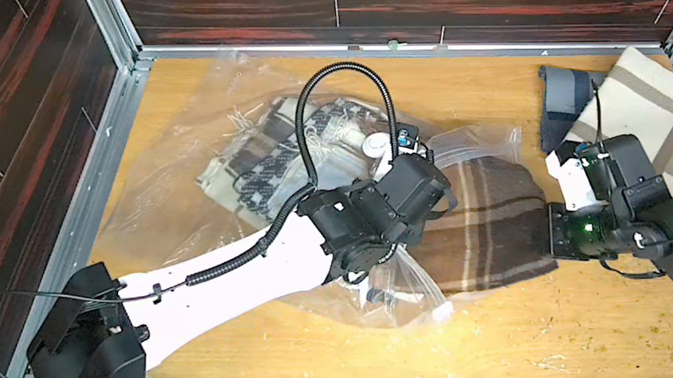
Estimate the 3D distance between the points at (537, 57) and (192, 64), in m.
0.735
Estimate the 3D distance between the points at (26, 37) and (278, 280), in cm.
67.1
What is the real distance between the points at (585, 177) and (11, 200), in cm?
83.6
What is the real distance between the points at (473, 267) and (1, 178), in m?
0.707
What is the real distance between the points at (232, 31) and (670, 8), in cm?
91.6
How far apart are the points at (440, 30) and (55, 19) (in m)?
0.734
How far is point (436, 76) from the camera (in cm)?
119.6
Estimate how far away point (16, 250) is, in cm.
89.1
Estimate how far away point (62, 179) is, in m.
1.021
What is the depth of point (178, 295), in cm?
45.7
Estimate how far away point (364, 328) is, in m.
0.830
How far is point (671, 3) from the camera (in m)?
1.167
